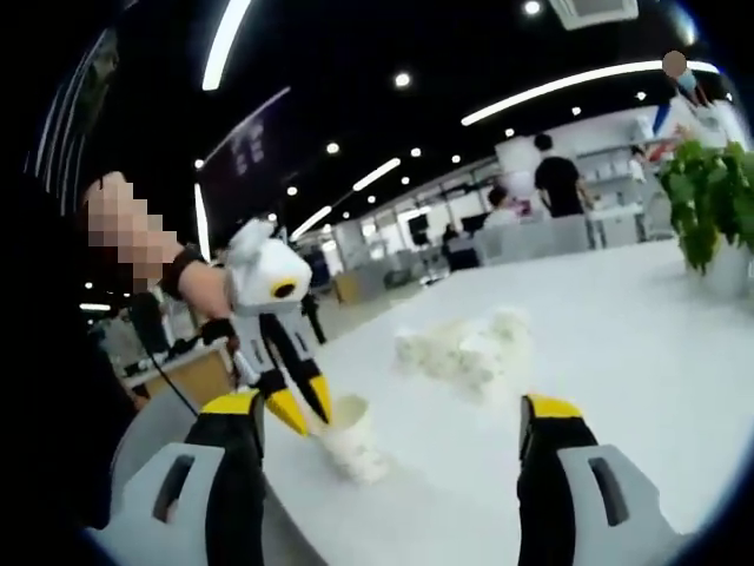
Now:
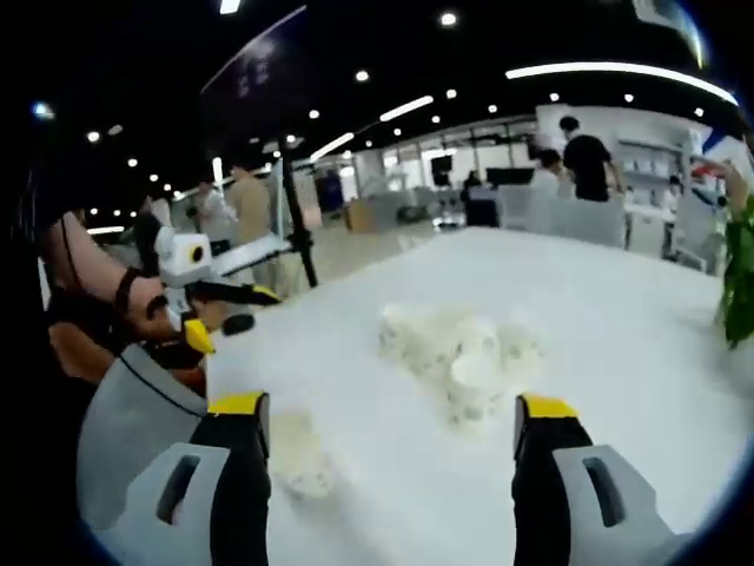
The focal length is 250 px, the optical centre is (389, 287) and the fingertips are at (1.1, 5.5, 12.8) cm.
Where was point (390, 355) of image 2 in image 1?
[409, 366]
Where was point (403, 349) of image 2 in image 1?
[418, 357]
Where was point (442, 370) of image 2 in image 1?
[454, 366]
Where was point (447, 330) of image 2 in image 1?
[451, 332]
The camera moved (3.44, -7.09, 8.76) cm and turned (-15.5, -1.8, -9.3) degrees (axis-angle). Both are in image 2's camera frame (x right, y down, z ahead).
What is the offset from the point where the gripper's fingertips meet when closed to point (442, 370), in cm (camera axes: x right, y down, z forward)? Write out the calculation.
Match in image 1: (454, 366)
Lens distortion: small
Without the rotation = (454, 366) rotated by (15.5, 1.8, 9.3) degrees = (451, 306)
Parallax in y = 306 − 370 = -64 px
Pixels from centre = 306 − 287 = 19 px
Depth = (focal length × move down − pixels from centre × move ahead) / parallax = (250 × (-7.09) − 19 × 8.76) / (-64) = (-1772.5 − 166.44) / (-64) = -1938.94 / (-64) = 30.3 cm
Right of the camera ≈ 6.7 cm
Down from the camera ≈ 10.6 cm
From the fingertips = (right, down, depth) − fingertips = (6.7, 10.6, 30.3) − (1.1, 5.5, 12.8) = (5.6, 5.1, 17.5) cm
Between the fingers? no
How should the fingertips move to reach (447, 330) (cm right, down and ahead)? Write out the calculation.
Match in image 1: (451, 332)
Lens distortion: small
Without the rotation = (451, 332) rotated by (15.5, 1.8, 9.3) degrees = (456, 274)
Parallax in y = 274 − 330 = -56 px
Pixels from centre = 274 − 287 = -13 px
Depth = (focal length × move down − pixels from centre × move ahead) / parallax = (250 × (-7.09) − (-13) × 8.76) / (-56) = (-1772.5 − (-113.88)) / (-56) = -1658.62 / (-56) = 29.6 cm
Right of the camera ≈ 7.0 cm
Down from the camera ≈ 5.2 cm
From the fingertips = (right, down, depth) − fingertips = (7.0, 5.2, 29.6) − (1.1, 5.5, 12.8) = (5.9, -0.3, 16.8) cm
Between the fingers? no
